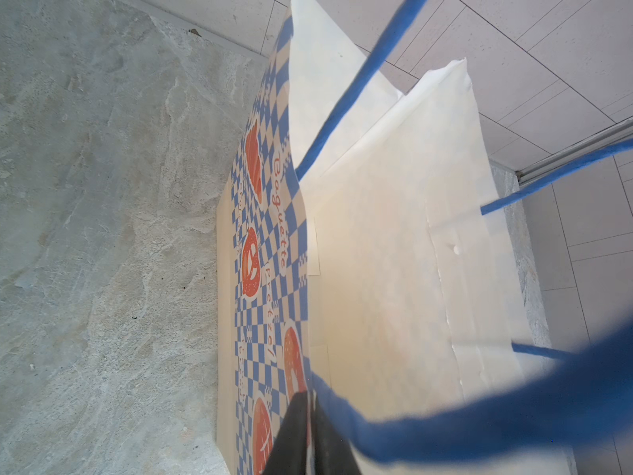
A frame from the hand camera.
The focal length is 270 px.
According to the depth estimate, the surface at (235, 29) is 0.463m from the camera.
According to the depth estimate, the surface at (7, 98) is 0.292m from the camera.
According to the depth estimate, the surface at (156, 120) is 0.360m from the camera.
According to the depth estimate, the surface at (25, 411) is 0.232m from the camera.
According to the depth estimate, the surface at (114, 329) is 0.278m from the camera.
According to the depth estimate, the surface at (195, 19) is 0.432m from the camera.
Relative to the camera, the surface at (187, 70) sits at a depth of 0.401m.
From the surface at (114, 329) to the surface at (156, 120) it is 0.253m.
